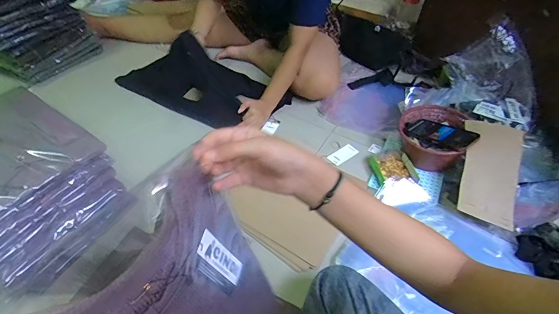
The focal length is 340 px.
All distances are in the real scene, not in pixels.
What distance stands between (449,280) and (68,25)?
4.200 feet

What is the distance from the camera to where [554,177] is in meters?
0.826

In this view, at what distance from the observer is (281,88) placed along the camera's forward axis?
107.2 cm

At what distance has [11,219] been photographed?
559mm

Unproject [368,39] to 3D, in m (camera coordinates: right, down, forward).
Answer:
(0.311, -0.410, 1.188)

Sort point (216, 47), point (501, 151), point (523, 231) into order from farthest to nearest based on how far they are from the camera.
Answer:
point (216, 47)
point (501, 151)
point (523, 231)

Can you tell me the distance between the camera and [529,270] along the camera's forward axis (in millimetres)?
678

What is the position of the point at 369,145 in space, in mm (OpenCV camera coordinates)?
(252, -32, 954)

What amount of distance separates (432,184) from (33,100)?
0.886m

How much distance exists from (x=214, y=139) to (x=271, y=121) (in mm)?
674

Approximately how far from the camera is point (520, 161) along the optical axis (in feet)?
2.705

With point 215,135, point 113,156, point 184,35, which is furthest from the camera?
point 113,156

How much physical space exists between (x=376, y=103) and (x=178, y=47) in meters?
0.638

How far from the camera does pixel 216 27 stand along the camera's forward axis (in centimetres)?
118.0

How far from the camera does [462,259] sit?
1.142 feet

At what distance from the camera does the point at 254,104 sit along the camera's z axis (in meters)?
0.963

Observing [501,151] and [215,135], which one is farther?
[501,151]

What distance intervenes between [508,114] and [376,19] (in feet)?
1.689

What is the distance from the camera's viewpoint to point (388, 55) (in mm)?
1174

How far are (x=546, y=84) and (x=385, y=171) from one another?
417mm

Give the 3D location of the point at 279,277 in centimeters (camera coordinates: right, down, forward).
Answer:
(0.1, 24.6, 69.5)

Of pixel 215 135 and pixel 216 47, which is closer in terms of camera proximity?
pixel 215 135
